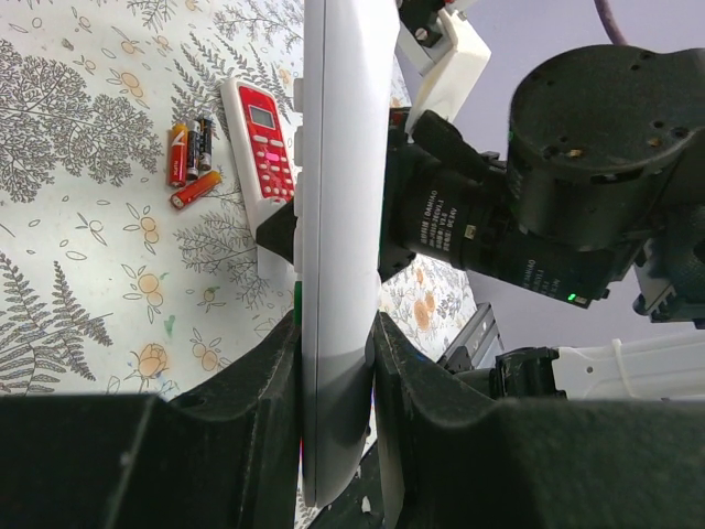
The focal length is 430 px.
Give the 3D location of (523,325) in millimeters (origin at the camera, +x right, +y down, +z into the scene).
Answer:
(327, 104, 782)

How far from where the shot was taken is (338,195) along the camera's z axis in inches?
3.47

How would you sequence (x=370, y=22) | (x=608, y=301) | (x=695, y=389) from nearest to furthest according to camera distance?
(x=370, y=22) → (x=695, y=389) → (x=608, y=301)

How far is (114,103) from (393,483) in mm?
270

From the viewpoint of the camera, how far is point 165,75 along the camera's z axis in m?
0.298

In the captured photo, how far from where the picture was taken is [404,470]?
6.7 centimetres

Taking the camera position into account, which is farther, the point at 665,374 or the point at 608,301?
the point at 608,301

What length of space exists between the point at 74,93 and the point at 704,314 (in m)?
0.337

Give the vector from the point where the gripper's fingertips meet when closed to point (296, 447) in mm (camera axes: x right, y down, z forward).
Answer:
(-11, 28, -39)

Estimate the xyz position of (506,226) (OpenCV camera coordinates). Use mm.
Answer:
(79, -20, 210)

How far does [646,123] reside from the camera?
0.131m

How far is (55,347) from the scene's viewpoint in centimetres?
20.1

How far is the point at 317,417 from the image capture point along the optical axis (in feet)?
0.347

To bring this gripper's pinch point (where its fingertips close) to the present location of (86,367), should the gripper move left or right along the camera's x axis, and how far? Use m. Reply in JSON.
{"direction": "left", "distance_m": 0.125}

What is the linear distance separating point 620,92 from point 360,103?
10.3cm

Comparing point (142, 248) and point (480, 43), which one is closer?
point (480, 43)

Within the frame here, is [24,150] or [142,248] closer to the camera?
[24,150]

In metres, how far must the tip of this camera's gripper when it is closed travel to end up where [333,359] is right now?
0.047

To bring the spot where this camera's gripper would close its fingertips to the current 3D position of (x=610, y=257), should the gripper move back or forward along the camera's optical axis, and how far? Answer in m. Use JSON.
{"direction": "forward", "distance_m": 0.038}

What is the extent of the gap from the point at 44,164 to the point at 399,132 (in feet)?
0.593

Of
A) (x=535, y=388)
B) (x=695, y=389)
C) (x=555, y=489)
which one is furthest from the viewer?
(x=535, y=388)

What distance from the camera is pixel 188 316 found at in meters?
0.265

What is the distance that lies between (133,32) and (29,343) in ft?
0.692

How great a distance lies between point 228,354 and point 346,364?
19.8 cm

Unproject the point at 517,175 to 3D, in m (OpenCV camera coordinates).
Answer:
(0.065, -0.035, 0.163)

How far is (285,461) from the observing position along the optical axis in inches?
3.69

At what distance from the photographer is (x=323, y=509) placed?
0.324 meters
